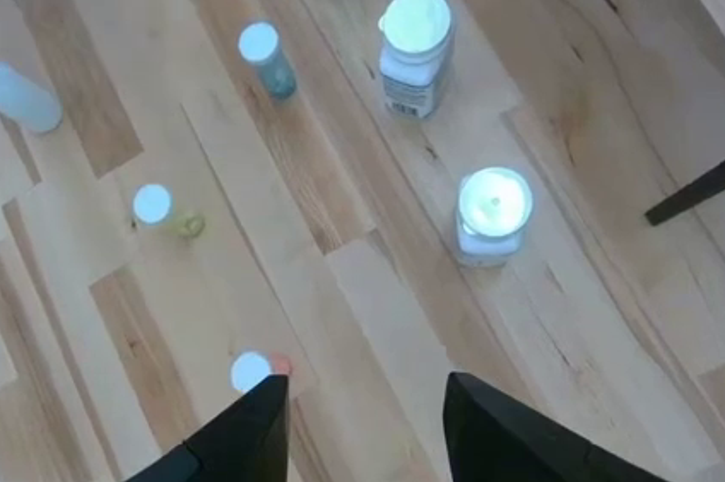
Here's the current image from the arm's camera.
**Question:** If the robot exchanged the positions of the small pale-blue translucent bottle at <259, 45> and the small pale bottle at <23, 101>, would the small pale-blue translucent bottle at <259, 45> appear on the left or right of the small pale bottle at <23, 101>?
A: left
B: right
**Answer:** A

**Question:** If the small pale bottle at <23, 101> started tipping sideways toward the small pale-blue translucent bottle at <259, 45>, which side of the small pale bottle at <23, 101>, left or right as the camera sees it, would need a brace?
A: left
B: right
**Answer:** B

